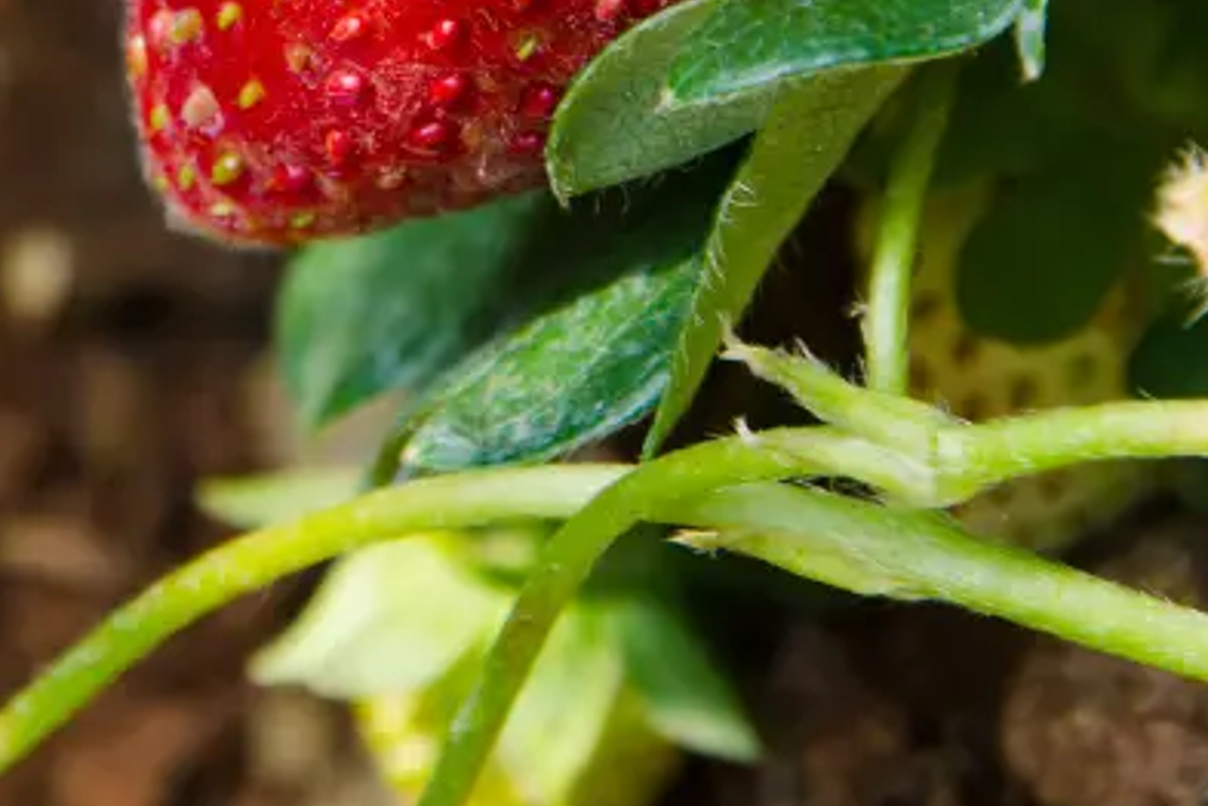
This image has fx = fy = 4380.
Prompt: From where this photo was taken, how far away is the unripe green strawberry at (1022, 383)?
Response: 17.9 centimetres

